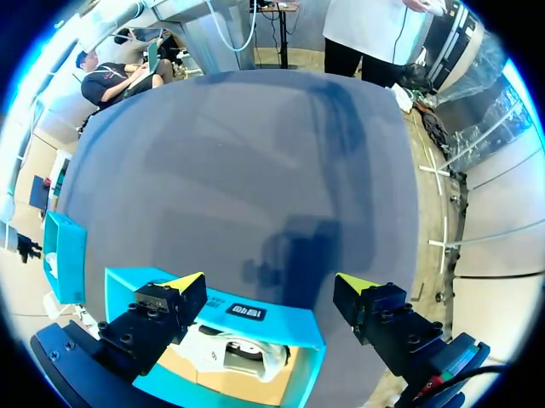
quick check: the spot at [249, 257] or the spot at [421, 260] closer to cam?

The spot at [249, 257]

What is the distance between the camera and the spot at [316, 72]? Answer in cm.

44.0 cm

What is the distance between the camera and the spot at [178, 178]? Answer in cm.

38.9 cm

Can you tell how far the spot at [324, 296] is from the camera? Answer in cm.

29.9 cm

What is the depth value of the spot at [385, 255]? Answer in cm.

30.3 cm

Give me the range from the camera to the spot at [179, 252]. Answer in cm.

34.5 cm

